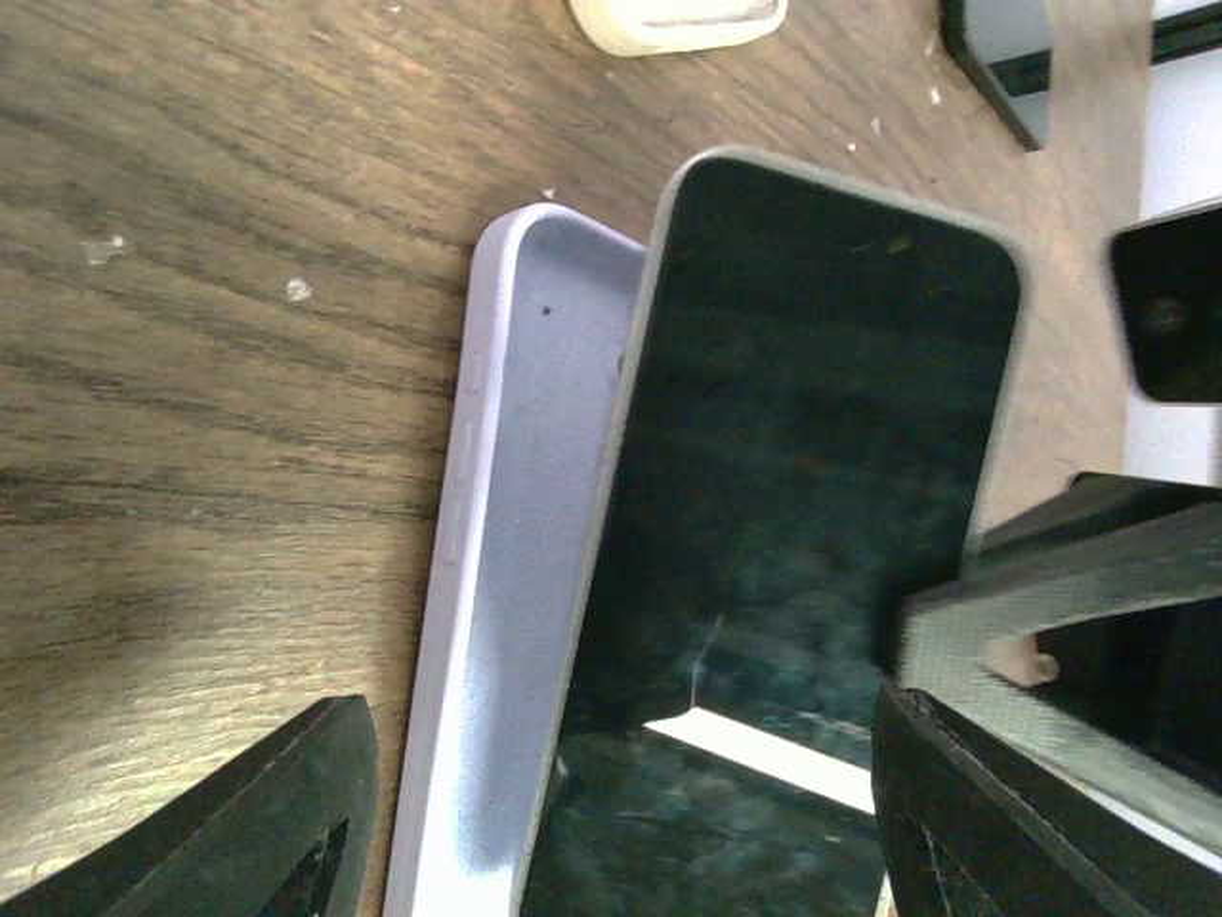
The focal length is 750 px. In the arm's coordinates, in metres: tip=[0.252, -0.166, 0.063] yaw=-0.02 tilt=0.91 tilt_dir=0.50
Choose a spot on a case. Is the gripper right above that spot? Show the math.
Case: pixel (506, 631)
Spot straight below the gripper: (389, 656)
Gap right in the picture ≈ 0.026 m
Gap up in the picture ≈ 0.000 m
Picture right, in the arm's axes = (cos(yaw), sin(yaw)) = (cos(-0.02), sin(-0.02)) = (1.000, -0.020)
Picture up, in the arm's axes = (-sin(yaw), cos(yaw)) = (0.020, 1.000)
Move = gap right * picture right + gap up * picture up = 0.026 * (1.000, -0.020) + 0.000 * (0.020, 1.000) = (0.026, -0.001) m
New position = tip + move = (0.252, -0.166) + (0.026, -0.001) = (0.278, -0.167) m
Length of the move = sqrt(0.026^2 + (-0.001)^2) = 0.026 m
Lined up (within 0.02 m)? 0.026 >= 0.02, so no
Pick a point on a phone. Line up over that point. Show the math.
Phone: pixel (812, 459)
Spot straight below the gripper: (389, 656)
Gap right in the picture ≈ 0.045 m
Gap up in the picture ≈ 0.035 m
Picture right, in the arm's axes = (cos(yaw), sin(yaw)) = (cos(-0.02), sin(-0.02)) = (1.000, -0.020)
Picture up, in the arm's axes = (-sin(yaw), cos(yaw)) = (0.020, 1.000)
Move = gap right * picture right + gap up * picture up = 0.045 * (1.000, -0.020) + 0.035 * (0.020, 1.000) = (0.046, 0.034) m
New position = tip + move = (0.252, -0.166) + (0.046, 0.034) = (0.298, -0.132) m
Length of the move = sqrt(0.046^2 + 0.034^2) = 0.057 m
Lined up before the move (within 0.02 m)? 0.057 >= 0.02, so no
